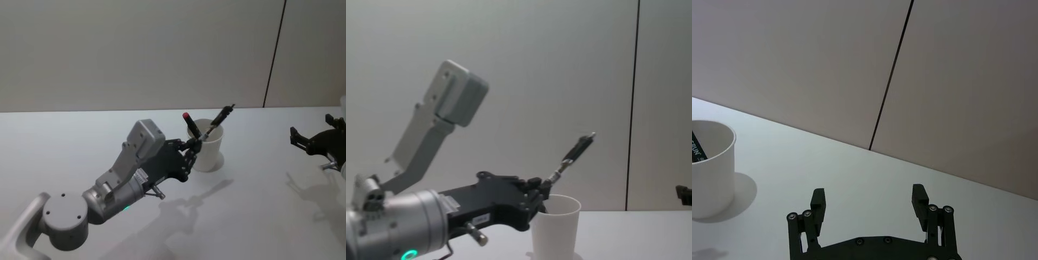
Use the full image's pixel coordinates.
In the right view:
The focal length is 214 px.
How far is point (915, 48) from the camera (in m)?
0.360
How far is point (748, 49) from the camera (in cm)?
42.2
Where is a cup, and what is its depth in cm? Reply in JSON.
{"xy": [710, 173], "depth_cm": 24.6}
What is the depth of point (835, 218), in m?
0.339
